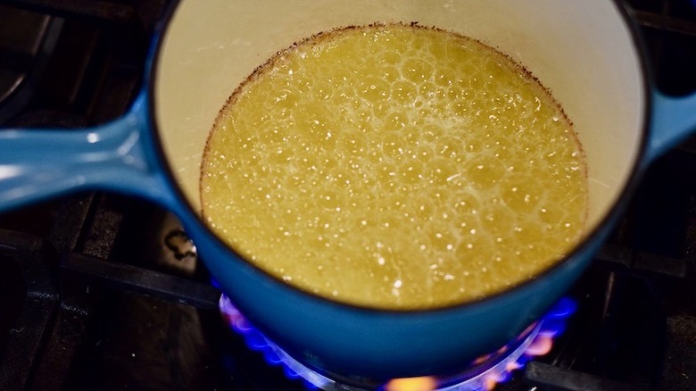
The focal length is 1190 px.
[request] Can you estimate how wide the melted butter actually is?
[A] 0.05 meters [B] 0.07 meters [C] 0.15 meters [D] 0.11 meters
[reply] [C] 0.15 meters
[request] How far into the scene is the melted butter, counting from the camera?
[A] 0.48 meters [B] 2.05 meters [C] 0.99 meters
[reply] [A] 0.48 meters
